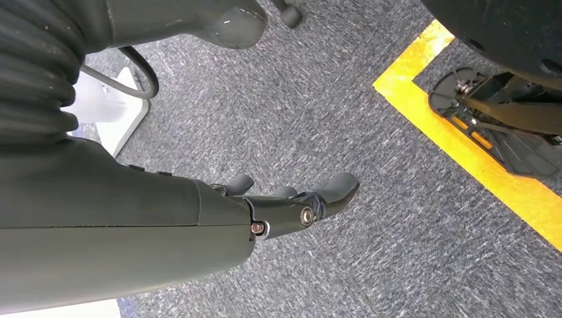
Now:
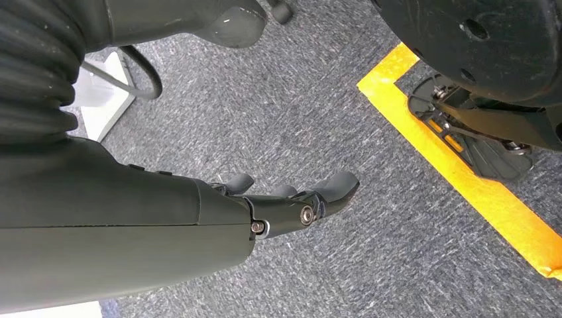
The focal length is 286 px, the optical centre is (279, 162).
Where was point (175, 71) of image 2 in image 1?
[187, 82]
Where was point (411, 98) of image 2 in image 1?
[432, 95]
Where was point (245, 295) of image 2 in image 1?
[268, 307]
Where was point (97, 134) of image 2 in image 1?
[113, 148]
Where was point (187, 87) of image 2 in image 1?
[199, 97]
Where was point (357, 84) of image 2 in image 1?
[373, 84]
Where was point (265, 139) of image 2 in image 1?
[280, 145]
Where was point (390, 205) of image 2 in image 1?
[415, 207]
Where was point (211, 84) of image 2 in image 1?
[222, 93]
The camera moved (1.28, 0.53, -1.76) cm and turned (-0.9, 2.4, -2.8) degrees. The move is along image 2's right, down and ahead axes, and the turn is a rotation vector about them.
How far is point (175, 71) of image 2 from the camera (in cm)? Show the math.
Match in image 1: (187, 82)
Lens distortion: small
With the camera's turn undone = (187, 82) rotated by (0.9, -2.4, 2.8) degrees = (177, 71)
Parallax in x = 177 − 175 = 2 px, too small to triangulate
Depth ≈ 103.3 cm
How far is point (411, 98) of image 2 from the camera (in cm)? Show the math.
Match in image 1: (432, 95)
Lens distortion: small
With the camera's turn undone = (432, 95) rotated by (0.9, -2.4, 2.8) degrees = (421, 99)
Parallax in x = 421 − 411 = 10 px
Pixels from centre = 421 − 279 = 142 px
Depth = (focal length × move right − pixels from centre × move ahead) / parallax = (286 × 1.28 − 142 × (-1.76)) / 10 = (366.08 − (-249.92)) / 10 = 616 / 10 = 61.6 cm
